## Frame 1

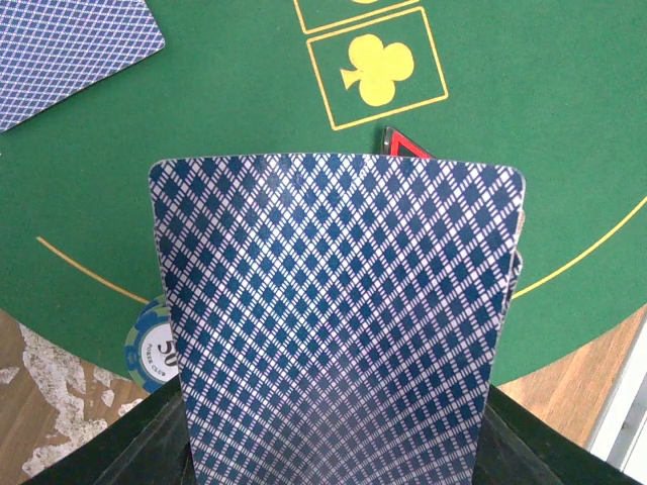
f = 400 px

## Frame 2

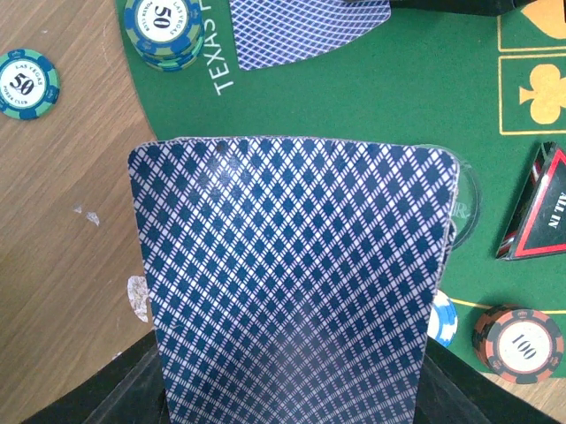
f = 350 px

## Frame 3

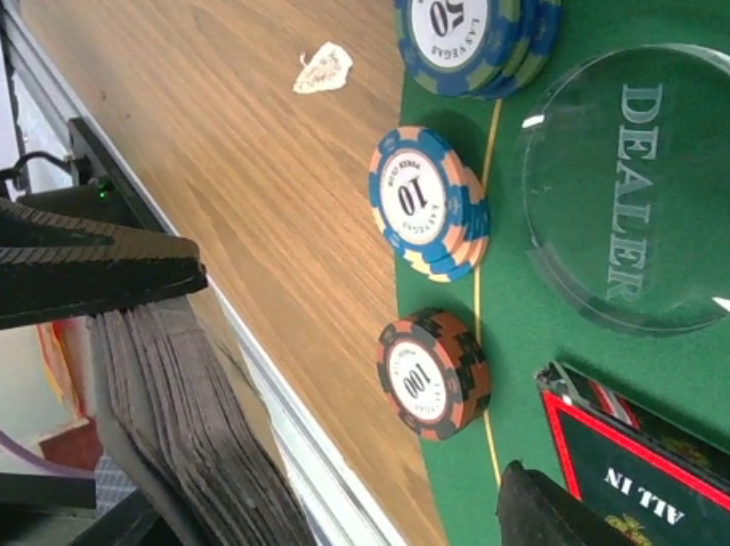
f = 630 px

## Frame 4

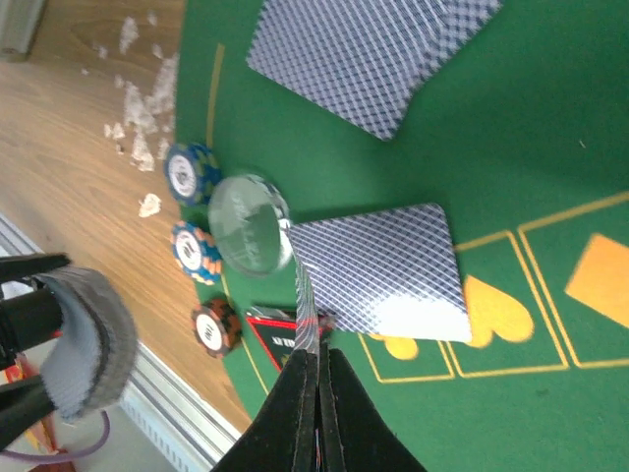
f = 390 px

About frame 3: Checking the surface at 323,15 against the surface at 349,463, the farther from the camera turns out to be the surface at 349,463.
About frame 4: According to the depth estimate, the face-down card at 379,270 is 17.7 cm from the camera.
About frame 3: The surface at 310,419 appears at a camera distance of 29.7 cm.
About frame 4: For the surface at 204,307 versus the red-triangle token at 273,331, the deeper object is the surface at 204,307.
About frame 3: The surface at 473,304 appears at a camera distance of 18.7 cm.
